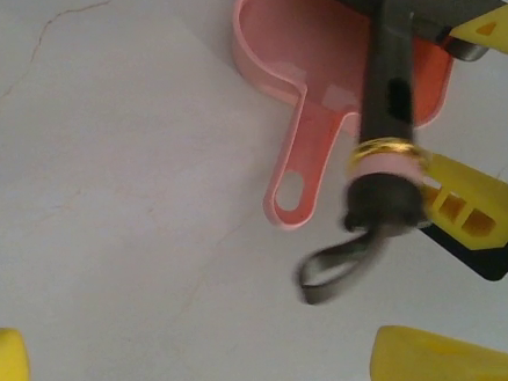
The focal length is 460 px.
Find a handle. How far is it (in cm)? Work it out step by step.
Position in the image: (316, 124)
Opposite edges: (280, 155), (324, 170)
Apparent size = sqrt((324 - 280)^2 + (170 - 155)^2) = 46 px
Real size ≈ 2.6 cm
Distance = focal length * real size / apparent size = 460 * 2.6 / 46 = 26.0 cm
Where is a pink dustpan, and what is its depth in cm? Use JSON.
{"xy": [300, 43], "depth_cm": 29.1}
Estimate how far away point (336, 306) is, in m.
0.268
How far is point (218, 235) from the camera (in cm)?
26.6
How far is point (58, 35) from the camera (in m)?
0.272
